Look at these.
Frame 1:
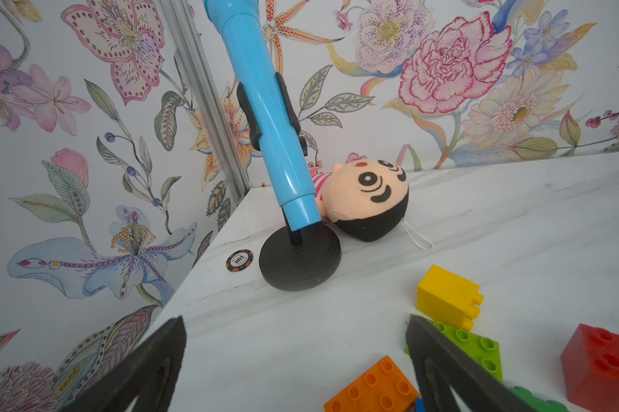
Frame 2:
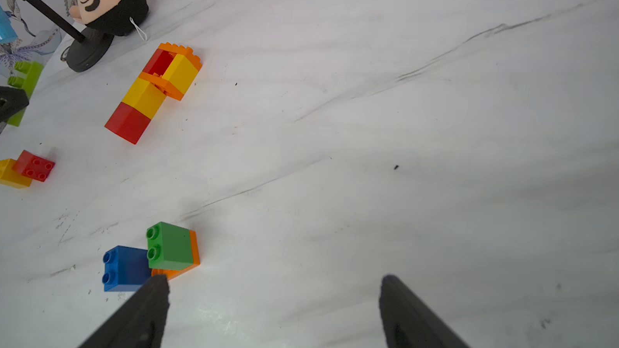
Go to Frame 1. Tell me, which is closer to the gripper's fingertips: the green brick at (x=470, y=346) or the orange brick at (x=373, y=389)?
orange brick

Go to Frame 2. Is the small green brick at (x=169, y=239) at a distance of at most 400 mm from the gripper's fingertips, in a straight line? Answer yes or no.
Yes.

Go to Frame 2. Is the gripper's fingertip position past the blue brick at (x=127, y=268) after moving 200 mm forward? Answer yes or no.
Yes.

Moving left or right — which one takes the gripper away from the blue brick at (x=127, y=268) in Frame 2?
right

